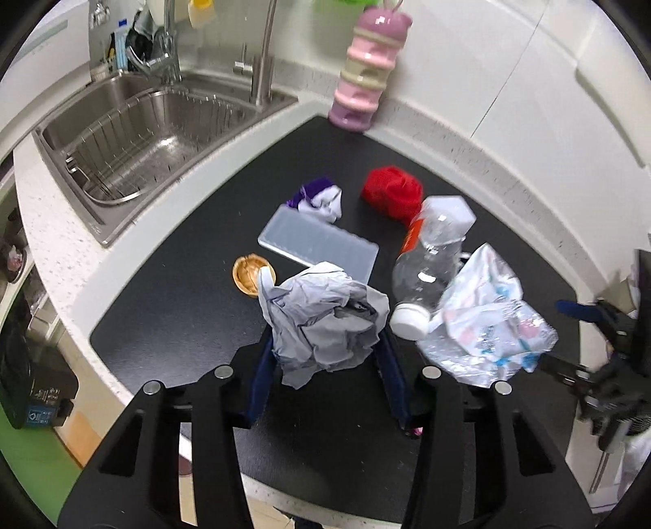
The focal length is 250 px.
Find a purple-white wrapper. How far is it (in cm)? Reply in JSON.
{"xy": [320, 197], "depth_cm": 23.2}
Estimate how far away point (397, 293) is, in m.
0.208
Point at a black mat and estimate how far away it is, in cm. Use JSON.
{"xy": [171, 325], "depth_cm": 17.5}
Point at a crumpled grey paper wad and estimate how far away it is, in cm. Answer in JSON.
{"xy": [320, 322], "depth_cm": 10.6}
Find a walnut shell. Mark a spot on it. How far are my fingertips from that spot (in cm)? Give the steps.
Where the fingertips would meet: at (324, 328), depth ~ 13.1 cm
Walnut shell: at (250, 274), depth ~ 20.4 cm
Forward = object depth - fingertip depth = 20.4 - 13.1 = 7.3 cm
Right of the fingertips ~ -6.3 cm
Down from the fingertips ~ -2.6 cm
Total distance = sqrt(forward**2 + right**2 + down**2) = sqrt(7.3**2 + (-6.3)**2 + (-2.6)**2) = 10.0 cm
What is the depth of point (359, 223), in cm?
27.0
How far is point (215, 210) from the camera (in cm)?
23.8
